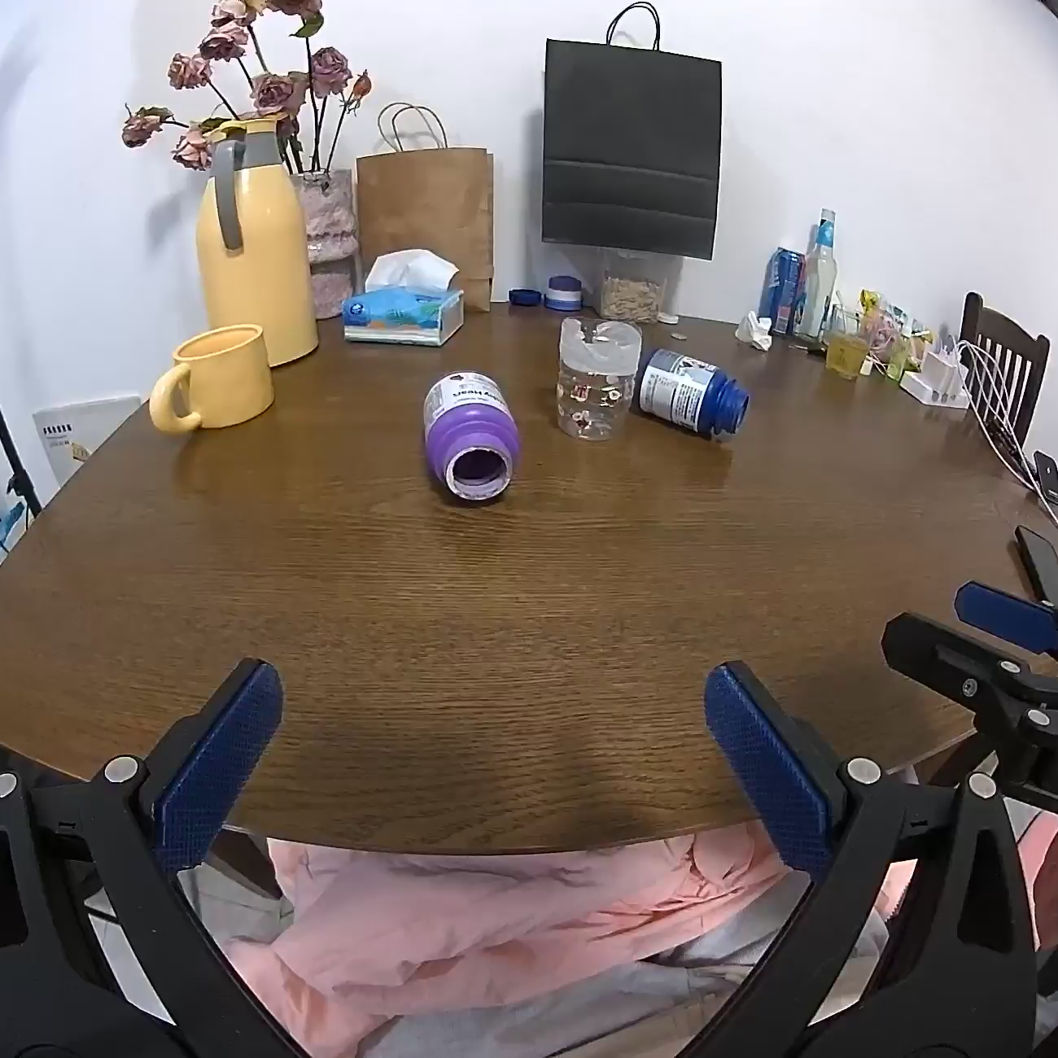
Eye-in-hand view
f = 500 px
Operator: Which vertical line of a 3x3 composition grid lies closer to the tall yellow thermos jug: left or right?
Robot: Left
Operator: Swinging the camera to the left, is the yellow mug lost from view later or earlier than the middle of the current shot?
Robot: Later
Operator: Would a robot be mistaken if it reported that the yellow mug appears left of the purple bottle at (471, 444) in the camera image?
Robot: No
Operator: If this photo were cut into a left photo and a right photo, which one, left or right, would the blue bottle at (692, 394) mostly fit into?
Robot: Right
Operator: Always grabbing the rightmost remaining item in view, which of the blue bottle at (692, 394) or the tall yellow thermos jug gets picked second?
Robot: The tall yellow thermos jug
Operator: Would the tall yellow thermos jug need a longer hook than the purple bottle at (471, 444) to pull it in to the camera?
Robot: Yes
